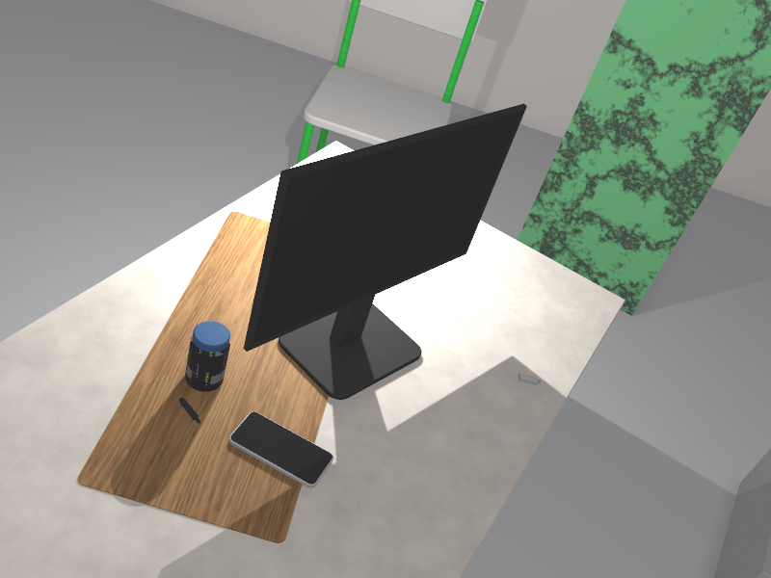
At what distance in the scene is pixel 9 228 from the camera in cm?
247.3

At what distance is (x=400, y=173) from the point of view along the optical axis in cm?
119.5

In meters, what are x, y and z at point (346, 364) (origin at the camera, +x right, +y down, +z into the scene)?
(-0.066, 0.128, 1.401)

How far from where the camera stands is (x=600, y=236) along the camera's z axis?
2878 millimetres

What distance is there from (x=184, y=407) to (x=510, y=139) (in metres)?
0.676

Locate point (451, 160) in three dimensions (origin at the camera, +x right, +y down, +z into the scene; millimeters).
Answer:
(102, -199, 1275)

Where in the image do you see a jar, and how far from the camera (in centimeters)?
(207, 355), 123.3 centimeters

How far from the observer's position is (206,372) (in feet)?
4.117

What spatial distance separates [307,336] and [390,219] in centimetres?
29.2

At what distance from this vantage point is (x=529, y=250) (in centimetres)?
183.0

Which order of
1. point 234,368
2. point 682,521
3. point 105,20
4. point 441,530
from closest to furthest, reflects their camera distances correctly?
point 441,530, point 234,368, point 682,521, point 105,20

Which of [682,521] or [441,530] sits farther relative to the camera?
[682,521]

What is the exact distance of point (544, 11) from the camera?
357.5 centimetres

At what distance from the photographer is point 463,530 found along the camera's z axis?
1.222 metres

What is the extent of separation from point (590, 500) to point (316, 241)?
1442 mm

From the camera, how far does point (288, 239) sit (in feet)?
3.608

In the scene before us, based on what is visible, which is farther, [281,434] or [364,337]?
[364,337]

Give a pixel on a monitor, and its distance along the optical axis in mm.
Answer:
[370, 245], 1263 mm

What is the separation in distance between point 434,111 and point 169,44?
1471 millimetres
